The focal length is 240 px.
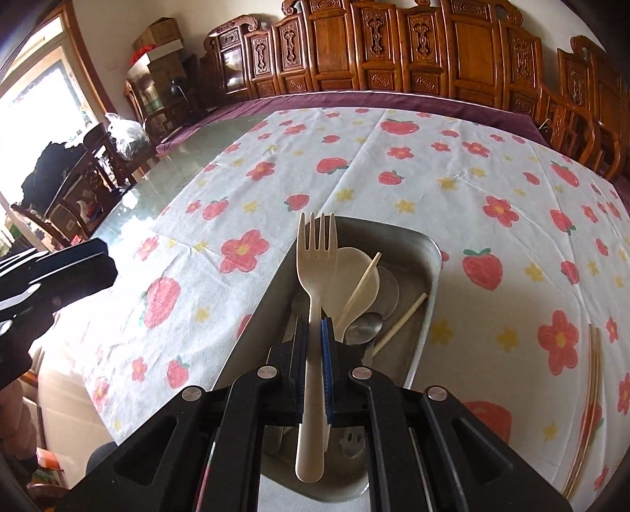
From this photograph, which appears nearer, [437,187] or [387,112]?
[437,187]

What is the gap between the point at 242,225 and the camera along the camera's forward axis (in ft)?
1.056

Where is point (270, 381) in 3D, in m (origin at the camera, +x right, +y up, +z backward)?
(-0.014, -0.039, -0.074)

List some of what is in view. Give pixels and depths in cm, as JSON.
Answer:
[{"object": "metal tray", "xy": [429, 252], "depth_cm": 18.1}, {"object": "small metal spoon", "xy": [364, 327], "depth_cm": 19.9}, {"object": "cream fork", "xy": [317, 252], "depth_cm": 16.6}, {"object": "cream spoon", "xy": [351, 272], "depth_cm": 20.1}]

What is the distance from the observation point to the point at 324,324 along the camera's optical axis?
11.4 cm

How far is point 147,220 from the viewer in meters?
0.417

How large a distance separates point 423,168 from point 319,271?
273mm

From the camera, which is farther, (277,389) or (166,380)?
(166,380)

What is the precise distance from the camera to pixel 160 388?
204 millimetres

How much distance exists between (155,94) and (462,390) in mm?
2038

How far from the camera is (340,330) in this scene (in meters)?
0.187

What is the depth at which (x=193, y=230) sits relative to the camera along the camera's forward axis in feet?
1.139

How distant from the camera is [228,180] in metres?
0.410

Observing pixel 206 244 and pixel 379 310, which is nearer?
pixel 379 310

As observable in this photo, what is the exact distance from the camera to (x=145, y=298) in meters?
0.287

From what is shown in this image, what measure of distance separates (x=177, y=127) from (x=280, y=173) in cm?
147.4

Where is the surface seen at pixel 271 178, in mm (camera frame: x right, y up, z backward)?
(-69, 144, -377)
